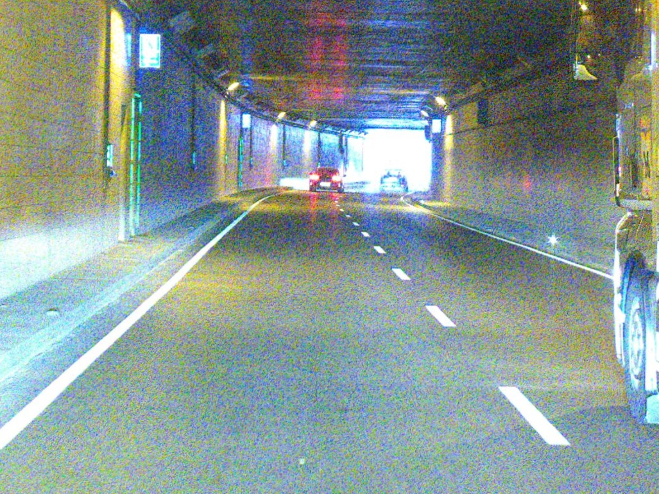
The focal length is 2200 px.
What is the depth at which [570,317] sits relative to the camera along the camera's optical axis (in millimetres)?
22818

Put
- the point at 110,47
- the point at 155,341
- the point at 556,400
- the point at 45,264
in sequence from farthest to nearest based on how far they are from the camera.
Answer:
the point at 110,47, the point at 45,264, the point at 155,341, the point at 556,400

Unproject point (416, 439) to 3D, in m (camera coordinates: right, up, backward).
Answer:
(0.50, -1.10, -12.66)

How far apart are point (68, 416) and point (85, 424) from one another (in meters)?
0.42

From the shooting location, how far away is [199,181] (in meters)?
51.0

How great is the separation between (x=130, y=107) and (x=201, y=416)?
18.8 meters

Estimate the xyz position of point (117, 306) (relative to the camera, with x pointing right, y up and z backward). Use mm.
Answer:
(-2142, -594, -22198)

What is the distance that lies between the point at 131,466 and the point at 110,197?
1830 centimetres

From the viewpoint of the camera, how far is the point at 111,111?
29410 millimetres

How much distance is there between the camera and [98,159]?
27.7 metres

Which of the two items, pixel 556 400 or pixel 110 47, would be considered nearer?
pixel 556 400

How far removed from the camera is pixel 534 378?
16291 millimetres

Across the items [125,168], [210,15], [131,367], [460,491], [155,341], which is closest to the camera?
[460,491]

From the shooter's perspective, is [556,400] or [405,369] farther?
[405,369]

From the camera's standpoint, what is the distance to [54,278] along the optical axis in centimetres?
2334

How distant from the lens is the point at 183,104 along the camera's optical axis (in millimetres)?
45059

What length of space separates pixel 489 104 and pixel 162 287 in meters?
53.5

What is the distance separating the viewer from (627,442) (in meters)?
12.5

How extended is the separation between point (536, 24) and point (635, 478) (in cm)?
3731

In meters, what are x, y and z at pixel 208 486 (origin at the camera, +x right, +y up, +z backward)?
(-0.59, -1.16, -10.76)

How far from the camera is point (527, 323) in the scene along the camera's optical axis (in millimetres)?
21706

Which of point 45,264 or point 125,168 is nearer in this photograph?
point 45,264

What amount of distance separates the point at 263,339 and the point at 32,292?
10.2 ft
